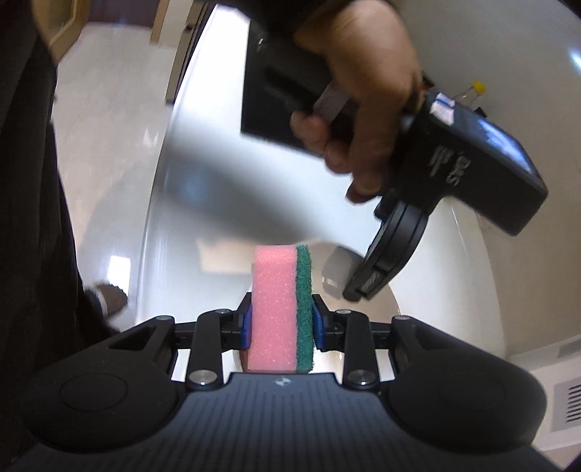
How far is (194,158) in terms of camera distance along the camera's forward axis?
0.857 ft

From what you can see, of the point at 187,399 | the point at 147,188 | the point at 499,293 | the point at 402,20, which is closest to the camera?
the point at 187,399

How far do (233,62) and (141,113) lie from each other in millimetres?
1215

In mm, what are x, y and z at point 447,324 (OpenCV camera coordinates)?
(281, 151, 365)

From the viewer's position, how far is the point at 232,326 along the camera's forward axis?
9.6cm

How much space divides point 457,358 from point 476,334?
0.522m

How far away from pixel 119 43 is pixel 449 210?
237.0 cm

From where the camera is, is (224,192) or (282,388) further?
(224,192)

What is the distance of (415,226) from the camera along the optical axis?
0.134 m

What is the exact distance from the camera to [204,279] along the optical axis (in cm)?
22.0

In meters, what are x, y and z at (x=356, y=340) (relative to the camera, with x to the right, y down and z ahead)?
(0.023, 0.033, 0.075)

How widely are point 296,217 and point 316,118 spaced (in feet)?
0.546

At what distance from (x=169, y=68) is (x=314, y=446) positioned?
80.43 inches

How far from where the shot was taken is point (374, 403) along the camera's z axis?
0.047 metres

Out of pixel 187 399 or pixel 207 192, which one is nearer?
pixel 187 399

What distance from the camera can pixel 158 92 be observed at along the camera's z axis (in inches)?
53.95

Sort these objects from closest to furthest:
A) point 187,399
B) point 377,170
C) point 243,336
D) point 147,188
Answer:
point 187,399 < point 243,336 < point 377,170 < point 147,188

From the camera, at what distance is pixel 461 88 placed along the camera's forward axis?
0.565 m

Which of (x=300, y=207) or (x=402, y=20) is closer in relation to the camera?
(x=300, y=207)

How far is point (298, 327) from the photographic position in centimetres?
11.2

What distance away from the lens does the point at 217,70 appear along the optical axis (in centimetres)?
33.3

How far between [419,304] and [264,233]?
0.848 feet

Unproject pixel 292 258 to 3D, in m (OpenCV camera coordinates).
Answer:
(0.006, 0.012, 0.133)
